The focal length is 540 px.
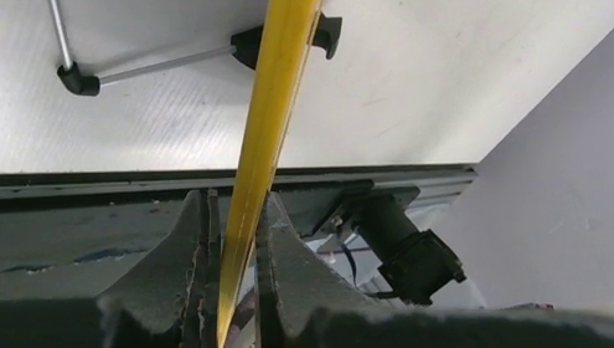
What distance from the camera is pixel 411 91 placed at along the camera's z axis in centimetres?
51.2

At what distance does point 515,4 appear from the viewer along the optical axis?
50.2cm

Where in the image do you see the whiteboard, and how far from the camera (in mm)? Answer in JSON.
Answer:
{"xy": [433, 19], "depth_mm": 434}

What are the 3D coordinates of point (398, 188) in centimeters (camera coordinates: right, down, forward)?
(11.6, 1.7, 71.9)

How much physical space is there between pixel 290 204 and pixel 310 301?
18.98 inches

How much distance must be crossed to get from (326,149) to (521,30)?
0.24 meters

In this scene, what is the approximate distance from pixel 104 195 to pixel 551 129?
26.83 inches

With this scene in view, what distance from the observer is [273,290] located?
8.0 centimetres

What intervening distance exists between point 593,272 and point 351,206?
15.52 inches

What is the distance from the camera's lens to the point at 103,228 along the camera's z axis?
1.269 ft

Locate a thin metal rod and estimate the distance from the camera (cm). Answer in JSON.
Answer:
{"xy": [156, 67], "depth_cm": 28.9}

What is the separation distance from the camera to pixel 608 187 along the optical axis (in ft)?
2.58

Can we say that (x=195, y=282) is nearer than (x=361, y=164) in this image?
Yes

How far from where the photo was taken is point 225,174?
0.43 meters

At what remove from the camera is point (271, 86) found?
3.33 inches

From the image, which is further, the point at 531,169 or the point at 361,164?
the point at 531,169

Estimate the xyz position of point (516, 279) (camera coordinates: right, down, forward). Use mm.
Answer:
(321, 160, 887)

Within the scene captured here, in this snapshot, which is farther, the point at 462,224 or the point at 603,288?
the point at 462,224

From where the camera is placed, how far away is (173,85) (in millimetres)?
311
